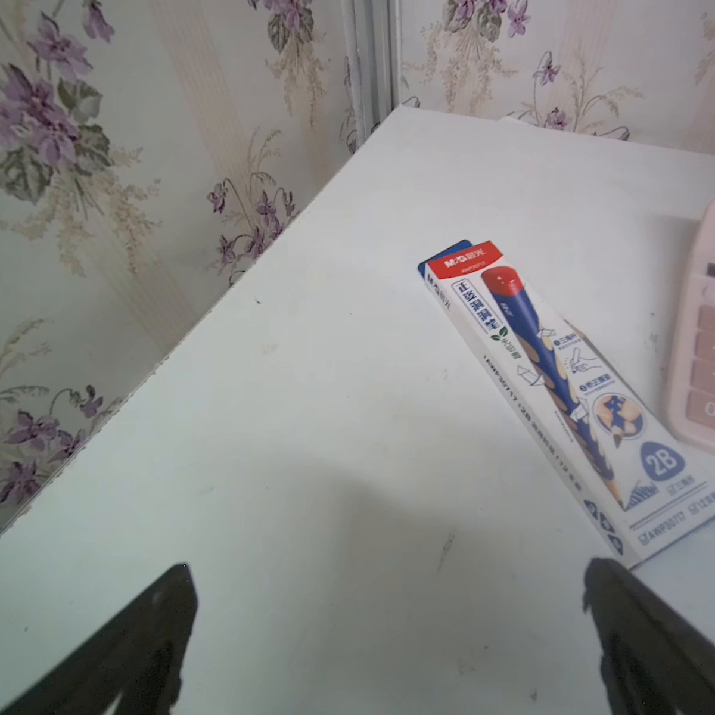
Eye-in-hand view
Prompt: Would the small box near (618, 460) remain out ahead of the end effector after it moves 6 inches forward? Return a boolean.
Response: False

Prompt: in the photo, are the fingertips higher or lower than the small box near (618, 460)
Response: Lower.

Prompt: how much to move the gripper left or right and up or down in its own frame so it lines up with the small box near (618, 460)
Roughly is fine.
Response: Right 0.10 meters and down 0.03 meters.

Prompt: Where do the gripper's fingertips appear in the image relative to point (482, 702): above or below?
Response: Above.

